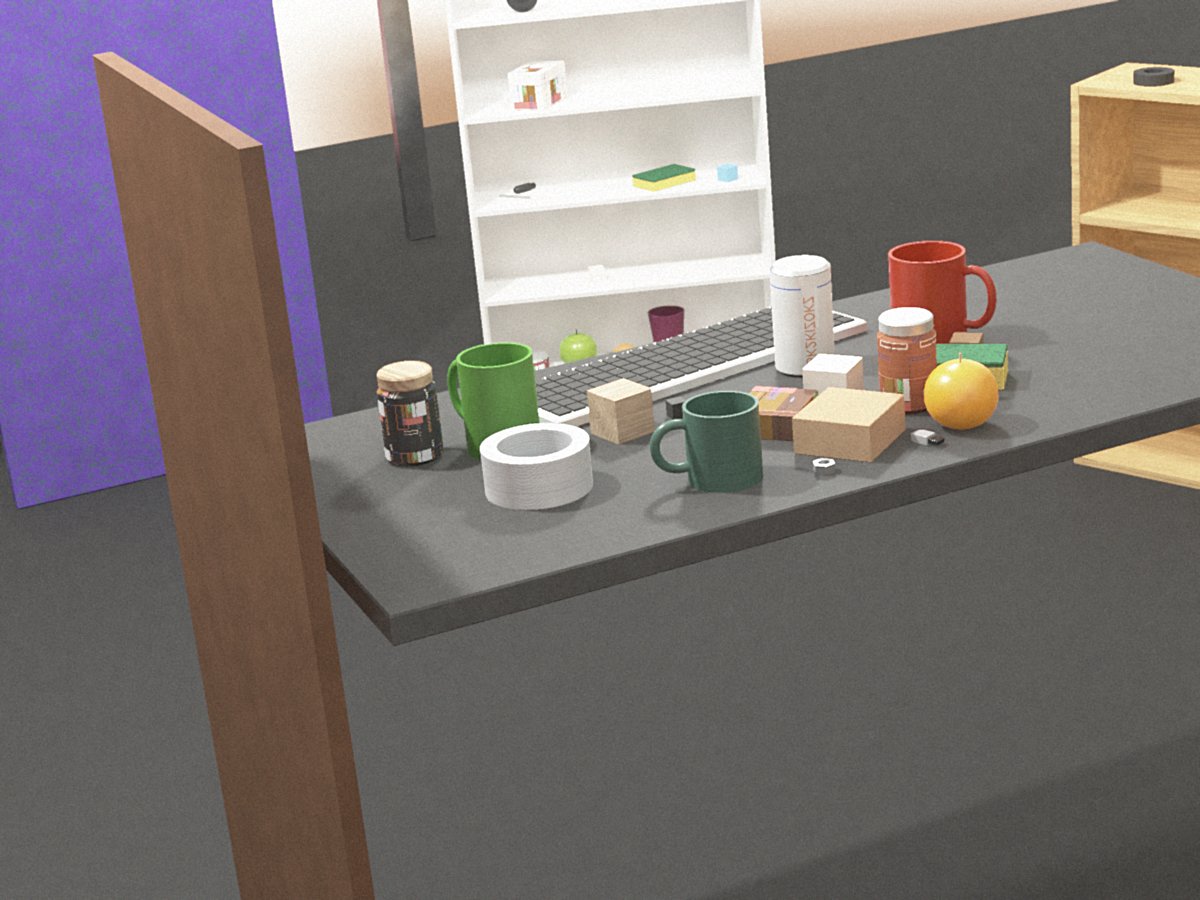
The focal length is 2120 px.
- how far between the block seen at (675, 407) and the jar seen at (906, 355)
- 0.25 m
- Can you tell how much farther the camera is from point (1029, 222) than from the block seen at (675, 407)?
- 2.94 m
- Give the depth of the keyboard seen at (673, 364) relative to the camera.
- 2.36 m
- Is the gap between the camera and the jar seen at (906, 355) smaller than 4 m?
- yes
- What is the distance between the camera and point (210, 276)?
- 1.86 m
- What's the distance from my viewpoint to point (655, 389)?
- 2.30 m
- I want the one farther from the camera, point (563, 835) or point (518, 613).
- point (518, 613)
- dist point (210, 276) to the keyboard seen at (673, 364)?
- 0.66 m
